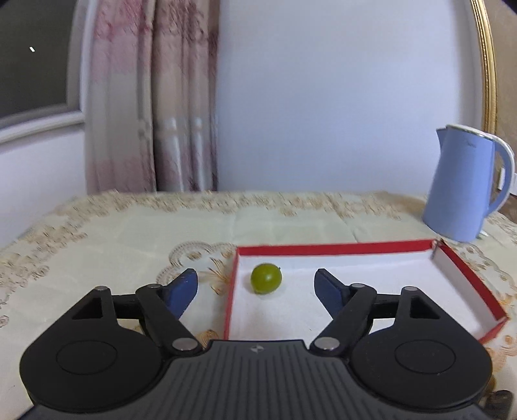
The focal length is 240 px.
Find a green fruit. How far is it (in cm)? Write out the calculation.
Position in the image: (266, 276)
Endpoints: (250, 282), (281, 273)
Span in the image = √((281 − 250)² + (282 − 273)²) = 32 px
True span ≈ 3.4 cm
Distance = focal length × true span ÷ span in the image = 240 × 3.4 ÷ 32 = 25.5 cm
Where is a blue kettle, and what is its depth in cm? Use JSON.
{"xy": [458, 204], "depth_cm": 36.0}
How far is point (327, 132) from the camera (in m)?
1.07
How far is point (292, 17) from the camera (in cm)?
89.6
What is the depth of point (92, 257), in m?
0.31
